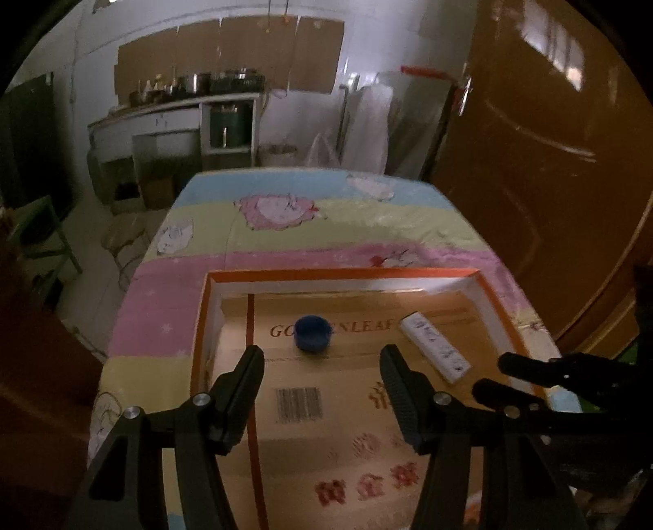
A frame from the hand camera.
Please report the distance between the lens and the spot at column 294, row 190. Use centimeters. about 39.9 centimeters
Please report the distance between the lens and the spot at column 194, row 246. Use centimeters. about 27.3 centimeters
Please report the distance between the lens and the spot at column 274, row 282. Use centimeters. about 22.5 centimeters
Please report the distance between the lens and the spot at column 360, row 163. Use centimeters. about 126.0 centimeters
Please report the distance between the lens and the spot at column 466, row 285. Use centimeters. about 26.9 centimeters
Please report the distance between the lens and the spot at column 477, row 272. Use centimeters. about 26.1 centimeters
